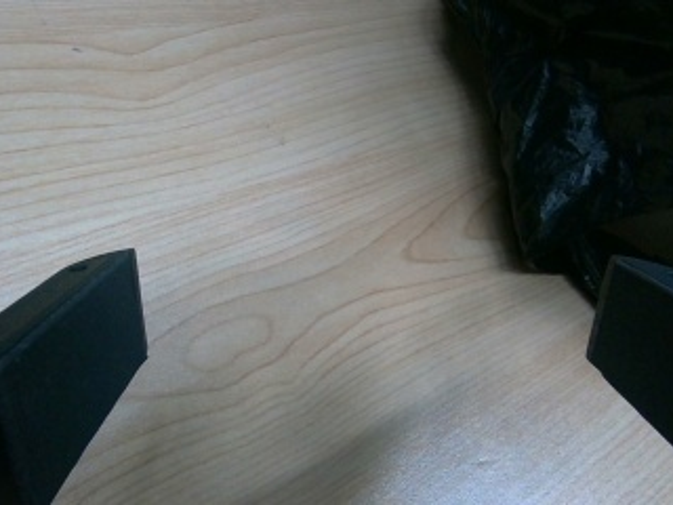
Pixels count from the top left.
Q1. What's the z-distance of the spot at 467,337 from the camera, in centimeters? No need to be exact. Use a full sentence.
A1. The z-distance from the camera to the spot at 467,337 is 14 centimeters.

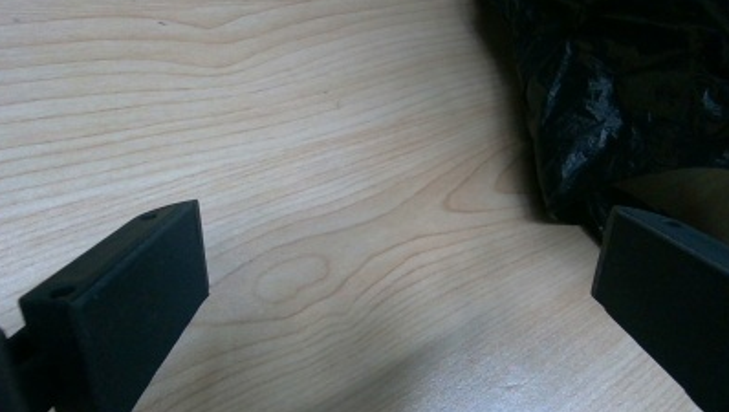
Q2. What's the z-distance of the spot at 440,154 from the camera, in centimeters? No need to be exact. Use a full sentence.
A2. The z-distance from the camera to the spot at 440,154 is 17 centimeters.

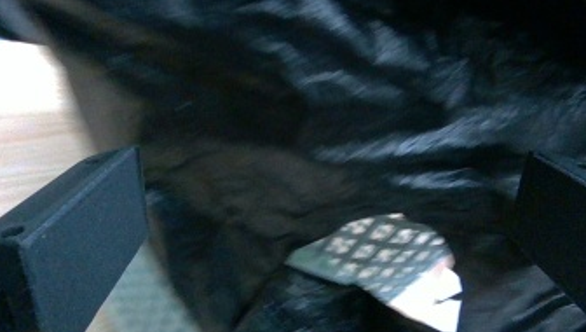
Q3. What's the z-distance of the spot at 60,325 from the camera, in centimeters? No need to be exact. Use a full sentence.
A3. The z-distance from the camera to the spot at 60,325 is 6 centimeters.

